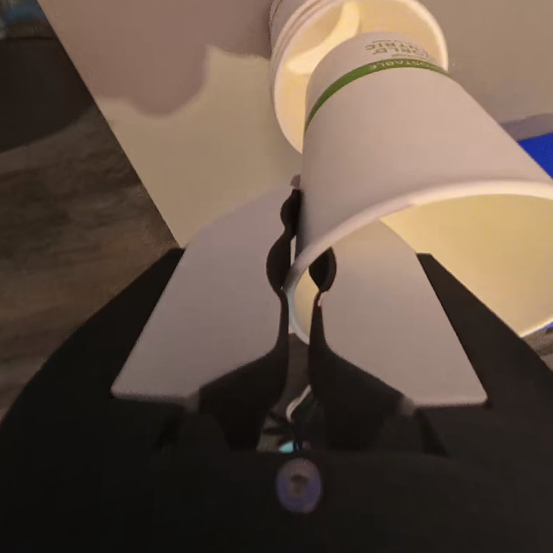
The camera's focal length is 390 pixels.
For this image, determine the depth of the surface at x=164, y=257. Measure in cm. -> I'd say 9.6 centimetres.
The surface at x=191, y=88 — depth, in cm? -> Somewhere near 28.8 centimetres.
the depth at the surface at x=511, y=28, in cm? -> Its depth is about 27.8 centimetres.
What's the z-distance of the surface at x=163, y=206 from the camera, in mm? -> Somewhere near 371 millimetres.
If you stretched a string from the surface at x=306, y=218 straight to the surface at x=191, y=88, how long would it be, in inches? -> About 9.2 inches.
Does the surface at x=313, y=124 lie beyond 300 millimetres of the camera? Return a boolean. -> False
